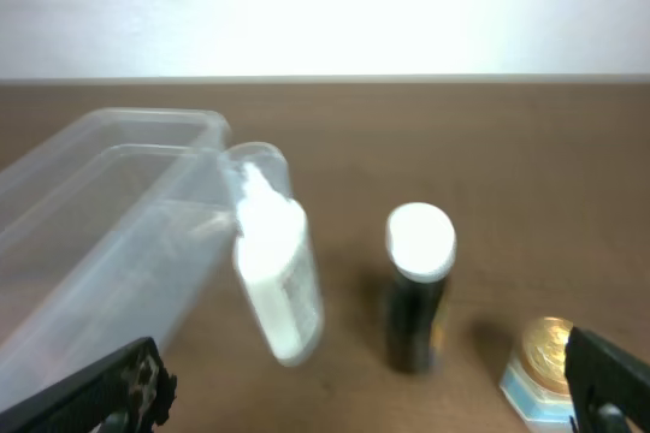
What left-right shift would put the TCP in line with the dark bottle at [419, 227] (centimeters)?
I'd say 3.4 centimetres to the right.

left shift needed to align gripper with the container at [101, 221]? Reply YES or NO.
YES

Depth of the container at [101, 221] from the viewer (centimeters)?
Close to 35.0 centimetres.

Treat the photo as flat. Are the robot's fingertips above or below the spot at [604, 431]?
The robot's fingertips appear above the spot at [604, 431] in the photo.

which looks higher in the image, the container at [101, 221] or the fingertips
The container at [101, 221] is higher in the image.

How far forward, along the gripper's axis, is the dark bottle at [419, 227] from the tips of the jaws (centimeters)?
I'd say 9.7 centimetres.

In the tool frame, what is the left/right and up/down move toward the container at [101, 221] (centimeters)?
Go 22.4 centimetres to the left and 8.0 centimetres down.

